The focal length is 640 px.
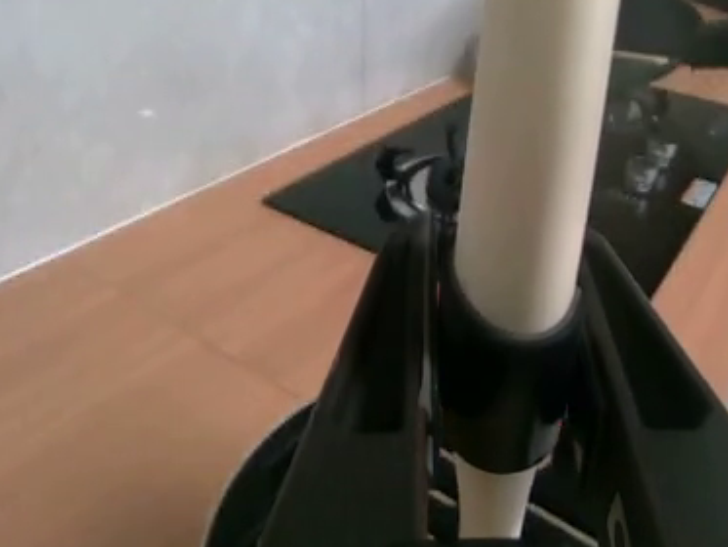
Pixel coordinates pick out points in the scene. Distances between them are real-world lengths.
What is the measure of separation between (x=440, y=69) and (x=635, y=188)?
38.3 cm

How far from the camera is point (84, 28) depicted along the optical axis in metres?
0.559

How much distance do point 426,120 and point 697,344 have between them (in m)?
0.471

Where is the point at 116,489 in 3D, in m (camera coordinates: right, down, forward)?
(-0.160, 0.141, 0.439)

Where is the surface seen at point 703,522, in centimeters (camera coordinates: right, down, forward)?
(3.7, 2.7, 6.4)

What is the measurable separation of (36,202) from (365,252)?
11.48 inches

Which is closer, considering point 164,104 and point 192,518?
point 192,518

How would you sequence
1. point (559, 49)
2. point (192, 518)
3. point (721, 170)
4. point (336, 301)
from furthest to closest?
point (721, 170), point (336, 301), point (192, 518), point (559, 49)

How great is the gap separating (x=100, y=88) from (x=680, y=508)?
24.24 inches

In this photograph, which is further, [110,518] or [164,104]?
[164,104]

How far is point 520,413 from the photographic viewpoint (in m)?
0.097

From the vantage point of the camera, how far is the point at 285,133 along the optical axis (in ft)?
2.528

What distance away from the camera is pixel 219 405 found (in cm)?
48.3

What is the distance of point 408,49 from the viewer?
86.5 cm

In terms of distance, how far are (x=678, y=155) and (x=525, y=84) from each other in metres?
0.792

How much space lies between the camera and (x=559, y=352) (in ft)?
0.297

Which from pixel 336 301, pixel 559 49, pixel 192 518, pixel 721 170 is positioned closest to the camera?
pixel 559 49

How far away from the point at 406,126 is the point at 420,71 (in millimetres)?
140

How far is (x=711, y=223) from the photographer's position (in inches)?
24.94

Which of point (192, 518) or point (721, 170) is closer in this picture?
point (192, 518)

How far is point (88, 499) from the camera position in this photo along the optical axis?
43.6 cm

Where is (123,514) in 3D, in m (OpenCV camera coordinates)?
(-0.150, 0.153, 0.425)

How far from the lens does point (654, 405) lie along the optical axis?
0.079 m
